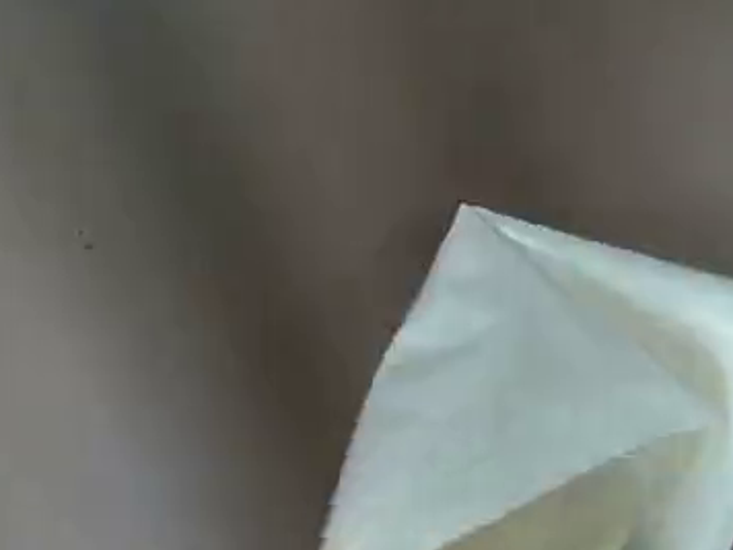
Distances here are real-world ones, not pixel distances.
Point (256, 347) and point (297, 200) sit about 80 millimetres from each other.
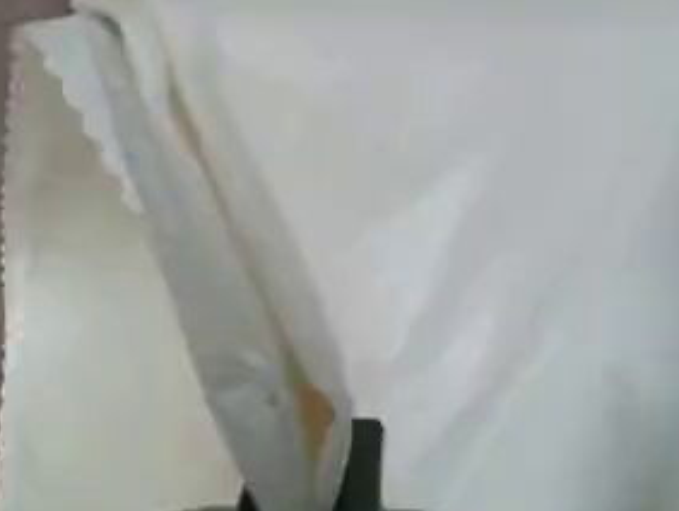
Point (241, 155) and point (545, 220) sit about 88 millimetres from each other.
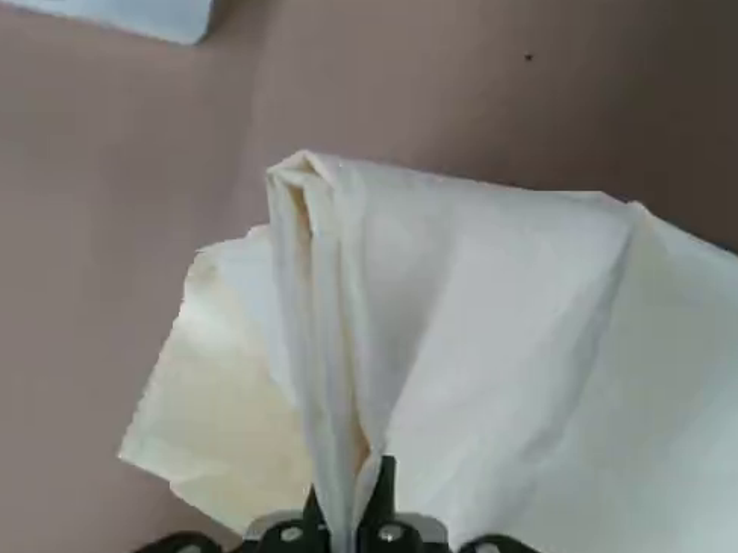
Point (58, 129) and point (579, 364) sit about 336 millimetres from each other.
